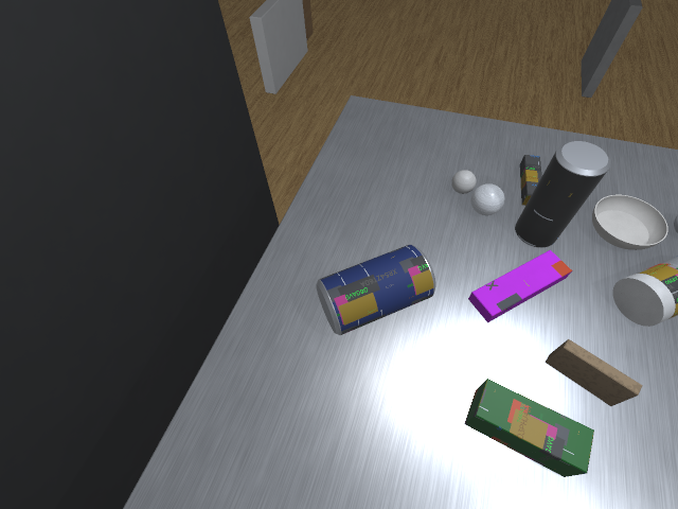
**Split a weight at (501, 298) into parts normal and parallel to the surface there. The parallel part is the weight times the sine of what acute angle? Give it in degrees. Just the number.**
0

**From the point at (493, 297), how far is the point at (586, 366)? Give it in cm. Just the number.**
11

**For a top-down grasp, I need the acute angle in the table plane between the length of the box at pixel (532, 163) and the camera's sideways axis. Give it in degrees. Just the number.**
77

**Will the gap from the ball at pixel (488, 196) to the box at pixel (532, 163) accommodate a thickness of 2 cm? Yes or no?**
Yes.

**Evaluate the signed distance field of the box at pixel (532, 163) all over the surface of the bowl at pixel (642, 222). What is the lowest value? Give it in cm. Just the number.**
6

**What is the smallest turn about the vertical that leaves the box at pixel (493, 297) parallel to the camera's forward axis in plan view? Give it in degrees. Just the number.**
65

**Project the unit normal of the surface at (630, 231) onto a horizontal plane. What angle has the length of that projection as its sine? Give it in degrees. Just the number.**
0

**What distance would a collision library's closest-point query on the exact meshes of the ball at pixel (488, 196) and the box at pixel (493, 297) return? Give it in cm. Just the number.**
8

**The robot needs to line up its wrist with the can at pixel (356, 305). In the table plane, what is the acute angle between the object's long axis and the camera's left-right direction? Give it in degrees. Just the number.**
23

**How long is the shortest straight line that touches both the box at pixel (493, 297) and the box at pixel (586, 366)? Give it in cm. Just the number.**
6

